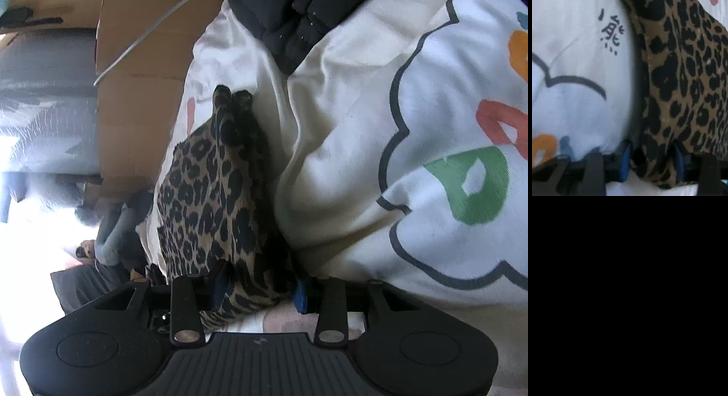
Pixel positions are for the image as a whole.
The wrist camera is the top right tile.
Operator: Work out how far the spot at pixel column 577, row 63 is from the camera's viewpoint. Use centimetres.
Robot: The spot at pixel column 577, row 63 sits about 10.2 centimetres away.
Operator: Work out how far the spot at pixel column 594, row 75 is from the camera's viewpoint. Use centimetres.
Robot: Close to 11.2 centimetres.
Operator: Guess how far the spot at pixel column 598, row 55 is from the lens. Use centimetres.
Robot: That's 11.4 centimetres.
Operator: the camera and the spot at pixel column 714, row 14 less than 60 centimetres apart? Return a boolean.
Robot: true
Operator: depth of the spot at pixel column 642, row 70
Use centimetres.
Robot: Approximately 14.5 centimetres.
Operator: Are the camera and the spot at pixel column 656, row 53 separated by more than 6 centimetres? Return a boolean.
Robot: true
